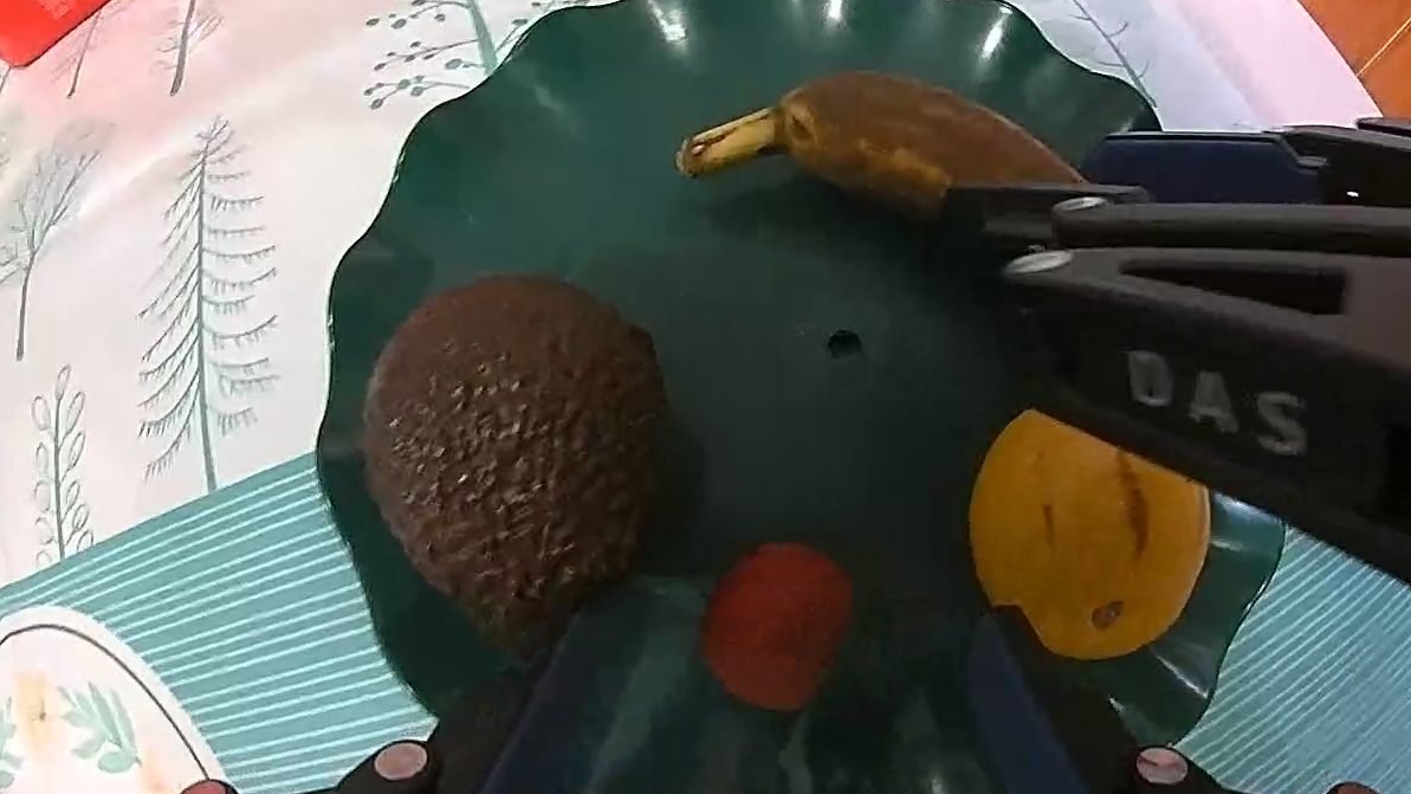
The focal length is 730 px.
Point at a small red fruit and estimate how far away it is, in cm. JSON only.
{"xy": [777, 625], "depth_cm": 13.2}
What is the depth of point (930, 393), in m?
0.17
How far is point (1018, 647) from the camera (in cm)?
10.1
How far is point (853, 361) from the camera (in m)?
0.17
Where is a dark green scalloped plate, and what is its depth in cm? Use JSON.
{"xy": [895, 25], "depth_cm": 18.8}
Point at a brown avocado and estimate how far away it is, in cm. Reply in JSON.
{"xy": [517, 462], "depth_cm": 11.6}
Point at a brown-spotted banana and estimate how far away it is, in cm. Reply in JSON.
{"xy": [882, 131], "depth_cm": 16.2}
